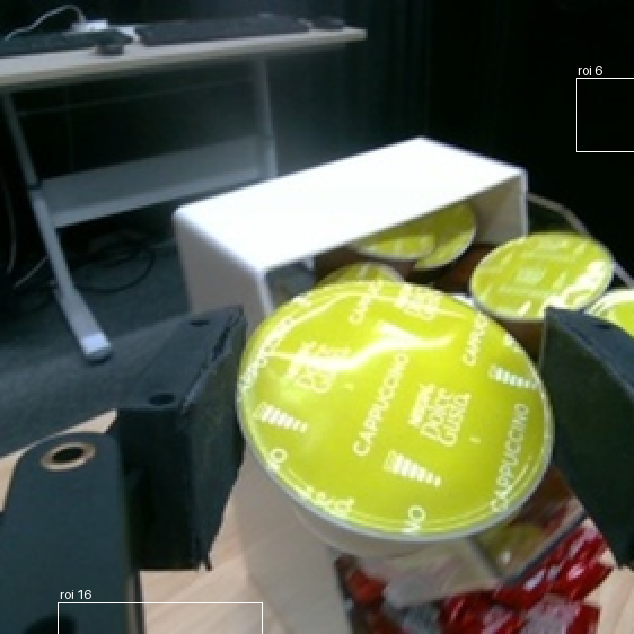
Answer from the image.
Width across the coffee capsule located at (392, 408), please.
About 4.9 centimetres
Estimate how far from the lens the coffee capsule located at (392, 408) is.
About 8.8 centimetres
